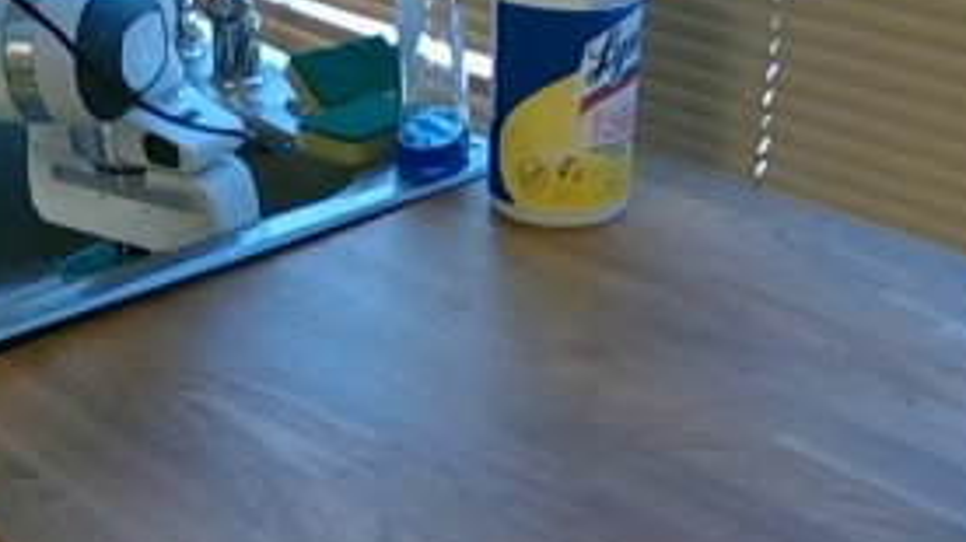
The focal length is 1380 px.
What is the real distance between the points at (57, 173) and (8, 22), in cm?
21.9
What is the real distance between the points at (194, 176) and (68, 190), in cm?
14.4
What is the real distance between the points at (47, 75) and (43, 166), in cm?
21.7
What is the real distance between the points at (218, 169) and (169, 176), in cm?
3.5
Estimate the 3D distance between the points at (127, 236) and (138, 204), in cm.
3.4
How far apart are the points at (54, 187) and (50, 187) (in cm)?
0.4
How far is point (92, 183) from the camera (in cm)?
103.2
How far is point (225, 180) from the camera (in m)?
0.966
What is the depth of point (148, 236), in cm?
102.3
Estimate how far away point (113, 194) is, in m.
1.021
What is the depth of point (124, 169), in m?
0.988
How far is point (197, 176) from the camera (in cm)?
95.7
